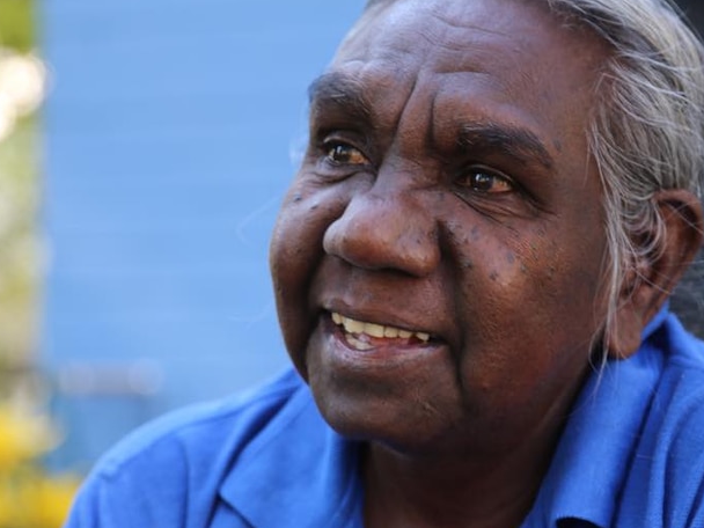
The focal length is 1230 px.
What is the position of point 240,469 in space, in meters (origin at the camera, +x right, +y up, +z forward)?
(-0.19, -0.34, 2.06)

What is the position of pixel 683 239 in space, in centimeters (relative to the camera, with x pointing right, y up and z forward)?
(54, 4, 204)

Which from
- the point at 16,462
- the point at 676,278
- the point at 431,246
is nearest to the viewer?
the point at 431,246

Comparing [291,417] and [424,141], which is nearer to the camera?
[424,141]

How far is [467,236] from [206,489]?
0.65 meters

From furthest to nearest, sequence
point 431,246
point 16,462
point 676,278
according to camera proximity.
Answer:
point 16,462 → point 676,278 → point 431,246

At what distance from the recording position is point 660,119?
1978mm

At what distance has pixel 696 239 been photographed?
2.04 m

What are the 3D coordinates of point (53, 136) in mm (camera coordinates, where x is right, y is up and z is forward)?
(-1309, 562, 5379)

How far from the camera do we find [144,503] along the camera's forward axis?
2.05 m

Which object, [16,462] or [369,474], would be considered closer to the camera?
[369,474]

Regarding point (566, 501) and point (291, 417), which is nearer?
point (566, 501)

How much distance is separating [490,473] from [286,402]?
1.40 ft

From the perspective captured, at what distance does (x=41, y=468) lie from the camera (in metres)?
4.88

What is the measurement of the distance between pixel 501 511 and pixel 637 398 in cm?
28

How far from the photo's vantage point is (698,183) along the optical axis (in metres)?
2.12

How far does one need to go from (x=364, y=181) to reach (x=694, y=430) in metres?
0.62

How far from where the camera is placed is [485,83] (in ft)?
5.86

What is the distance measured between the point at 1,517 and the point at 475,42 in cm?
256

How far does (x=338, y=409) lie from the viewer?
5.80 ft

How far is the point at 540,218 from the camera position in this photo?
5.93 feet

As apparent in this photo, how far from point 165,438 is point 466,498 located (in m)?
0.53

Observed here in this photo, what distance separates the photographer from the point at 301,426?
85.2 inches
